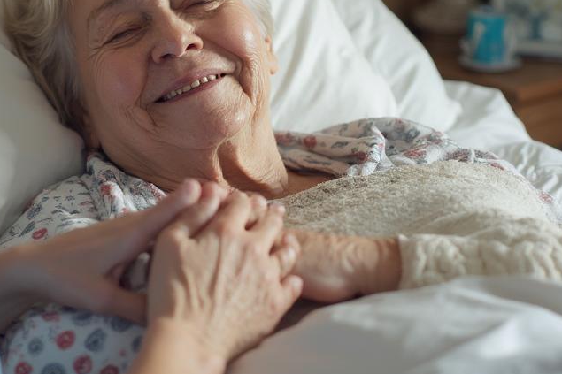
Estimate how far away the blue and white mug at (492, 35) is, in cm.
277.9
